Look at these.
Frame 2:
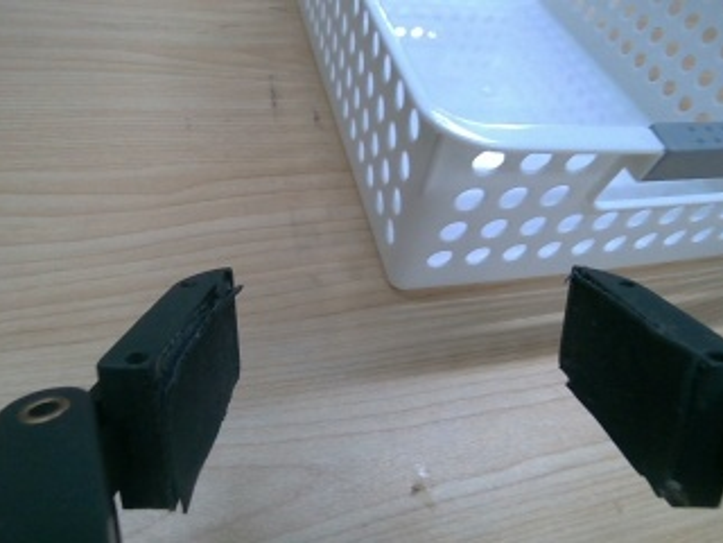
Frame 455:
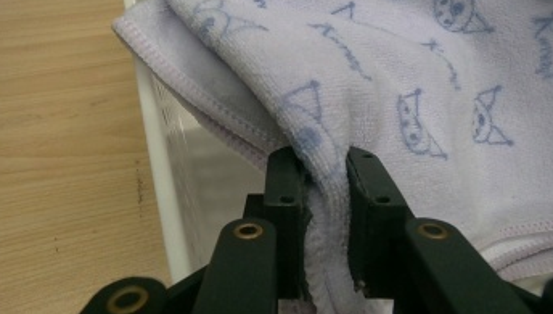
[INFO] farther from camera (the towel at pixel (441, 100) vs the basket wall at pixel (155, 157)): The towel.
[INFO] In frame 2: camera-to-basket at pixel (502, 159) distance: 0.135 m.
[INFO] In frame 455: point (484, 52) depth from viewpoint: 0.159 m.
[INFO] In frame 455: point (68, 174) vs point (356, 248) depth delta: 0.117 m.
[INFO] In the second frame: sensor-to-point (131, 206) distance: 0.192 m.
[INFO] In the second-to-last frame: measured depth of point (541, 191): 0.152 m.
